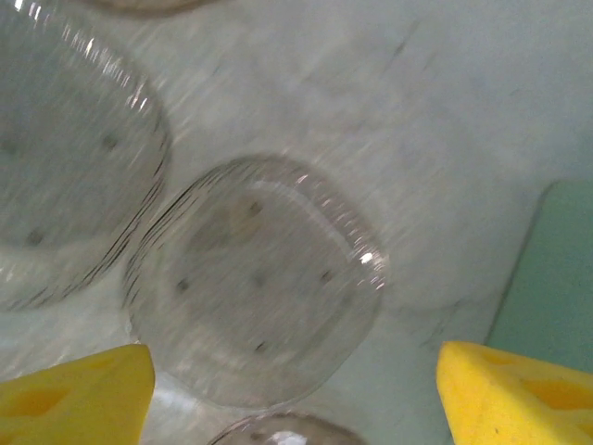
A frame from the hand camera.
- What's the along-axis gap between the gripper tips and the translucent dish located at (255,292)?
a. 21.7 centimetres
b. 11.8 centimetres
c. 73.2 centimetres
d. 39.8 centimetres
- b.
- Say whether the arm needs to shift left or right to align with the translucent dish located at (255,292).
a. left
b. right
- a.
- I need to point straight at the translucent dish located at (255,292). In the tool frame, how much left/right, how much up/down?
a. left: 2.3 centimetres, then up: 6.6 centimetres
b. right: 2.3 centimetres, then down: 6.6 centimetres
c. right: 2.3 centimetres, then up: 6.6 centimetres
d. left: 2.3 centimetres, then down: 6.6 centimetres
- d.
